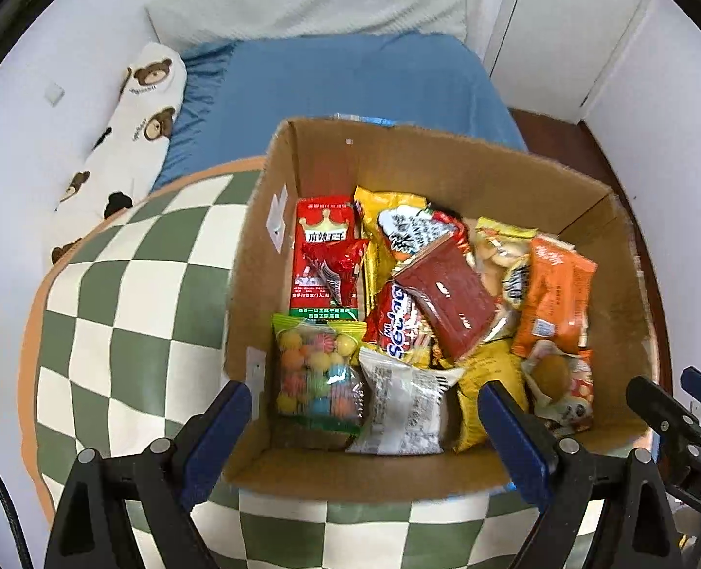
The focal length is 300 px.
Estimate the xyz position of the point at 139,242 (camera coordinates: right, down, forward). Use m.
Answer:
(-0.226, -0.046, 0.257)

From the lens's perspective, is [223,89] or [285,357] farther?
[223,89]

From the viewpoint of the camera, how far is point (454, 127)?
75.1 cm

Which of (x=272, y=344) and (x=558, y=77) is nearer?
(x=272, y=344)

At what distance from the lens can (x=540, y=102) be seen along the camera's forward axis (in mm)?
1321

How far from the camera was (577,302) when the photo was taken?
20.6 centimetres

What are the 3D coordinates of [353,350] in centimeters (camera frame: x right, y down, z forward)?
(0.2, 4.9, 21.8)

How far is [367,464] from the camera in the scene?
17.8 cm

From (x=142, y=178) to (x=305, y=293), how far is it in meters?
0.809

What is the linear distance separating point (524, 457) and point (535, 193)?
0.849 feet

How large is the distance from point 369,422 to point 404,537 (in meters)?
0.142

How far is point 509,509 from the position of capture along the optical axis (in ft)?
0.657

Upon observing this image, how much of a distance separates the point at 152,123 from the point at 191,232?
0.862 metres

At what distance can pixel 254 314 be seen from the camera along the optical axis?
178 mm

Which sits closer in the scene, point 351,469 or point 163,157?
point 351,469

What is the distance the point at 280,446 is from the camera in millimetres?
206

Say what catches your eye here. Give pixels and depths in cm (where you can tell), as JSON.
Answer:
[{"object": "open cardboard box", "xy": [458, 163], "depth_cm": 22.1}, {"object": "candy ball bag", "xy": [317, 372], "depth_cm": 20.8}, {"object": "red crown pack", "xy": [325, 250], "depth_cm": 22.9}, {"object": "bear-print pillow", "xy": [133, 114]}, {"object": "dark red pack", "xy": [446, 301], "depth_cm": 21.4}, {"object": "blue sheet", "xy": [351, 80], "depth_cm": 82.8}]

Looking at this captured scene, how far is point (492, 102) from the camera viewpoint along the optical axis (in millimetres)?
808
